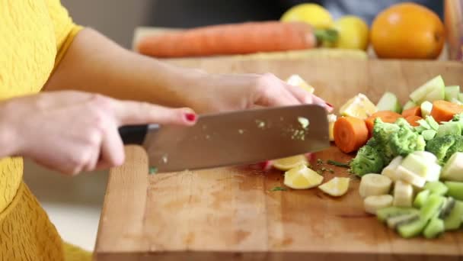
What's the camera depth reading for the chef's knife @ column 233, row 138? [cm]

95.2 centimeters

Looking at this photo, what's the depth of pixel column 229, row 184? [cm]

99.3 centimeters

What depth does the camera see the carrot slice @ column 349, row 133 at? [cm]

103.3 centimeters

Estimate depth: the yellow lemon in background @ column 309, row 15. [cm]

150.0 centimeters

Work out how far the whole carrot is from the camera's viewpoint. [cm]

146.1 centimeters

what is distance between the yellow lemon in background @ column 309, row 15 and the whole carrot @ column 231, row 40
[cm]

12.2 centimeters

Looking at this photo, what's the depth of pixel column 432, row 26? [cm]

134.5 centimeters

